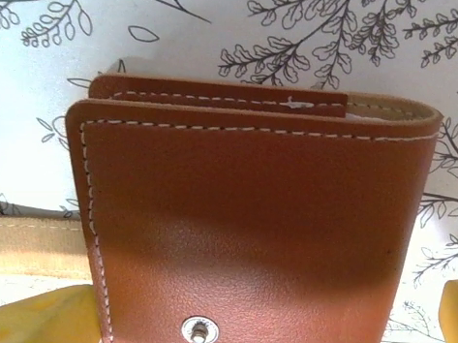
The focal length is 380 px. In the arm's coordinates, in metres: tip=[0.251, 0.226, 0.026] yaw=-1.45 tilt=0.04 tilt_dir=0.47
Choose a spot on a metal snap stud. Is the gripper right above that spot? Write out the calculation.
Metal snap stud: at (201, 331)
Where the gripper would land: (272, 299)
Error right in the picture ≈ -0.016 m
Error up in the picture ≈ -0.003 m
Picture right, in the arm's axes = (cos(yaw), sin(yaw)) = (cos(-1.45), sin(-1.45)) = (0.121, -0.993)
Picture up, in the arm's axes = (-sin(yaw), cos(yaw)) = (0.993, 0.121)
Move = error right × picture right + error up × picture up = -0.016 × (0.121, -0.993) + (-0.003) × (0.993, 0.121) = (-0.005, 0.016) m
New position = tip + move = (0.251, 0.226) + (-0.005, 0.016) = (0.246, 0.242) m
Length of the move = √((-0.005)² + 0.016²) = 0.017 m
Lined up (within 0.02 m)? 0.017 < 0.02, so yes
